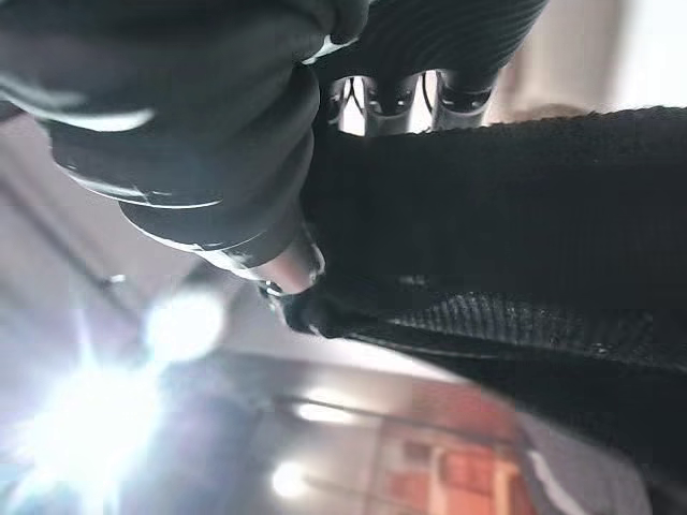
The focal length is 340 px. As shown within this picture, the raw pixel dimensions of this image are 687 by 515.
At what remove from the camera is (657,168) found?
6.8cm

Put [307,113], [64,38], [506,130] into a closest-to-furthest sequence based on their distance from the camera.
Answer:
[64,38] < [307,113] < [506,130]

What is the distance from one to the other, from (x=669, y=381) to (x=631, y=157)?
0.06 metres

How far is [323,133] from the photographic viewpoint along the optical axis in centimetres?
9.3

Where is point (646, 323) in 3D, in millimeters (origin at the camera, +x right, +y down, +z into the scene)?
(64, 11, 69)

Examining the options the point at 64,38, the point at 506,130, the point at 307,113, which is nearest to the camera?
the point at 64,38

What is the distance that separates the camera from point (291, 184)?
0.06 meters

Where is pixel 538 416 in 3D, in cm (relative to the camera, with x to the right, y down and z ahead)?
(5.3, 3.8, 8.8)

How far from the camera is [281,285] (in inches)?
3.66

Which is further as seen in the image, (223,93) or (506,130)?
(506,130)

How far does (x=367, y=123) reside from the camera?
0.370 ft

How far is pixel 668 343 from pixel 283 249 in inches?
3.23

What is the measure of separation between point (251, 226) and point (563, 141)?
68 mm

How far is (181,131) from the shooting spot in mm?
45

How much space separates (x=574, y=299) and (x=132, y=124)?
8.5cm

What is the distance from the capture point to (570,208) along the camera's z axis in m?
0.07

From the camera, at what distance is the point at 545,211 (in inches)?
2.83

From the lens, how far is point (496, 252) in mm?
75

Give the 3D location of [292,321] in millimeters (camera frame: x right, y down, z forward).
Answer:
(-13, 16, 108)

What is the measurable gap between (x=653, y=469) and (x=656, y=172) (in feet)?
0.22

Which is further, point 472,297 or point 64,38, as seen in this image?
point 472,297

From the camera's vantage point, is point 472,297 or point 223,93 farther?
point 472,297

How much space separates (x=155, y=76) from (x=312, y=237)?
53mm
